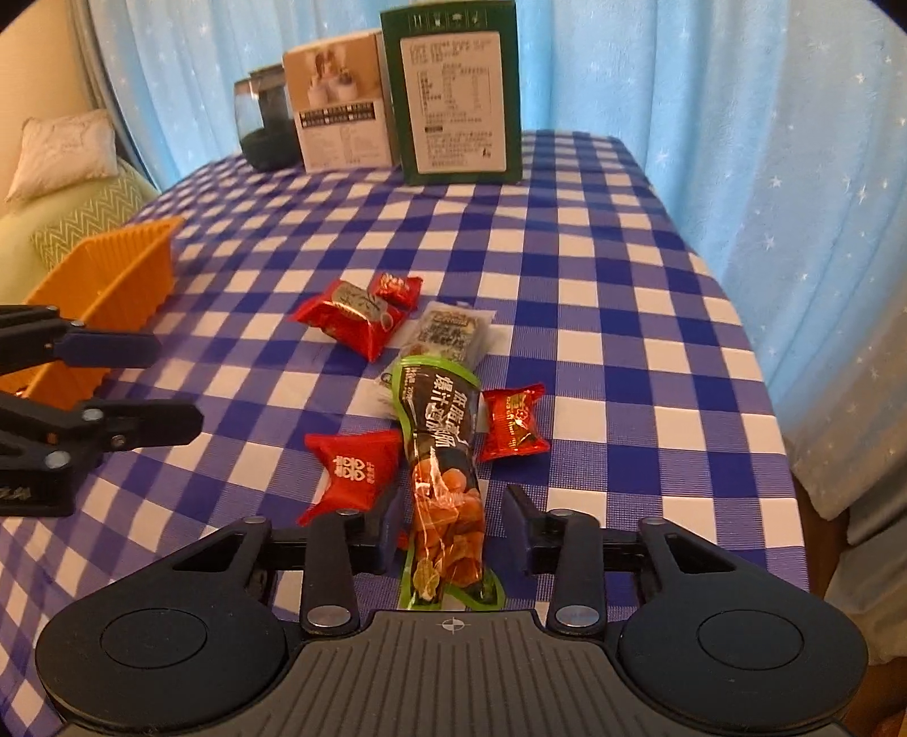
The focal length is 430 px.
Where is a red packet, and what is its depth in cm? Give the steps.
Location: (401, 290)
Edge pixels: (371, 283), (419, 295)
Apparent span = √((419 − 371)² + (295 − 283)²) = 49 px
Actual span ≈ 3.4 cm
Distance = focal length × actual span ÷ apparent span = 430 × 3.4 ÷ 49 = 29.8 cm
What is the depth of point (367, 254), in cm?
33.5
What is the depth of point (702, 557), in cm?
7.0
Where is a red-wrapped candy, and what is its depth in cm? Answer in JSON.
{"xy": [511, 420], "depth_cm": 19.7}
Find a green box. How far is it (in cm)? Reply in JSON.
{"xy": [452, 55], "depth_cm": 30.5}
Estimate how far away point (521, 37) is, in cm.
50.5
